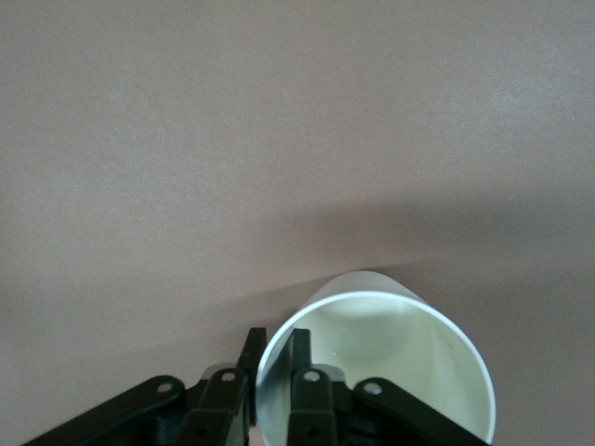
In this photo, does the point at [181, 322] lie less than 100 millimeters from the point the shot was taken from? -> No
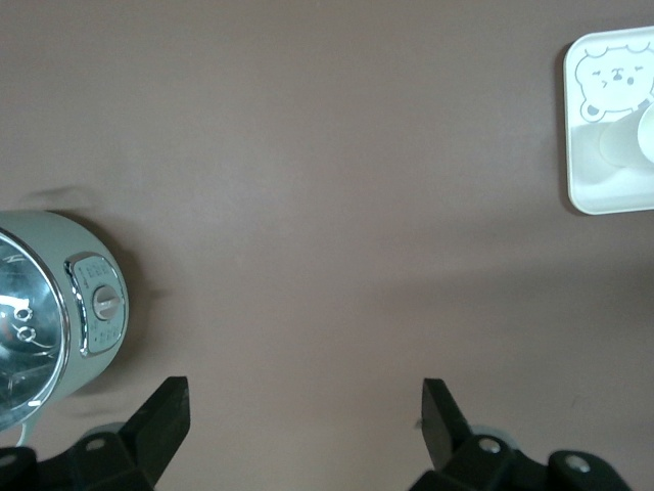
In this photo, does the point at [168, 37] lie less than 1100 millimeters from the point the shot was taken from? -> Yes
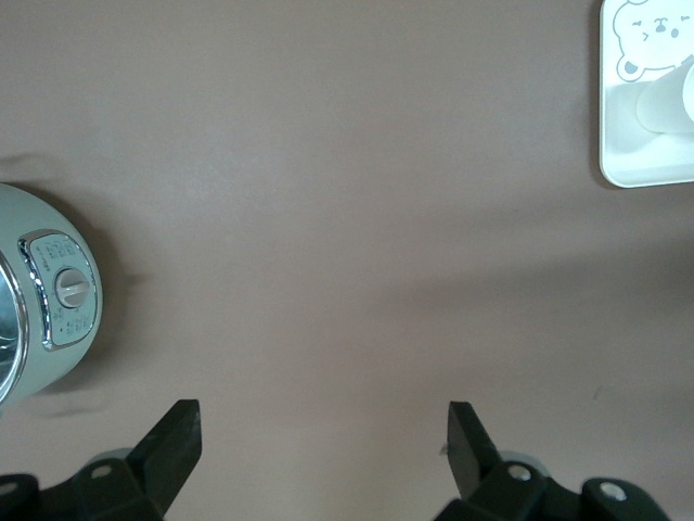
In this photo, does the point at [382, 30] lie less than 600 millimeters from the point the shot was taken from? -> Yes
